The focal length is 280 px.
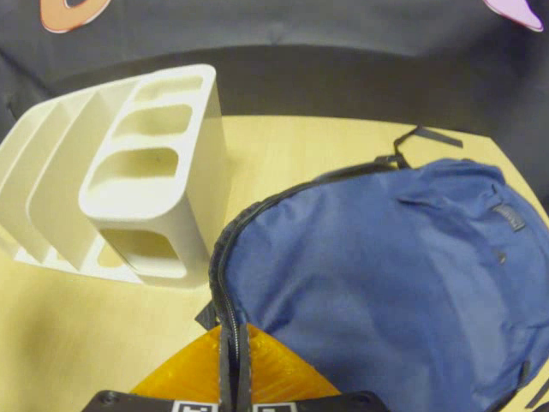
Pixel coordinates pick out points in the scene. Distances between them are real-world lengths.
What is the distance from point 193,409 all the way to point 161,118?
353 mm

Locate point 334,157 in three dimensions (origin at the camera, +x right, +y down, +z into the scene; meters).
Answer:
(0.112, -0.103, 0.509)

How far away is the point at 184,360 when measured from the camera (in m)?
0.094

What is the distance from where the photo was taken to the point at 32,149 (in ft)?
1.045

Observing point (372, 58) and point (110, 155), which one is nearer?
point (110, 155)

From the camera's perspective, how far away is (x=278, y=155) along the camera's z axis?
1.697 ft

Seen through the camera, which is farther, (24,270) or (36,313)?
(24,270)

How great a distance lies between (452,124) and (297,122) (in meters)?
0.376

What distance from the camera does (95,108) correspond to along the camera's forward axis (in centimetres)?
35.2

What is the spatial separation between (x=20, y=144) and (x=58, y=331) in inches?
15.15

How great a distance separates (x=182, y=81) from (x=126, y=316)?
14.34 inches

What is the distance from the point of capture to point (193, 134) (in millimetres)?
253

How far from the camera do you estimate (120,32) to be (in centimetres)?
46.6

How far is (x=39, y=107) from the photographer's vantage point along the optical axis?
370 mm

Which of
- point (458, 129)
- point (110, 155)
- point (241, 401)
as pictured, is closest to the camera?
point (241, 401)

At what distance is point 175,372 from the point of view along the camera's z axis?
84 mm

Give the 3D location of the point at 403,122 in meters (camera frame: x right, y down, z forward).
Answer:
(0.305, -0.221, 0.585)
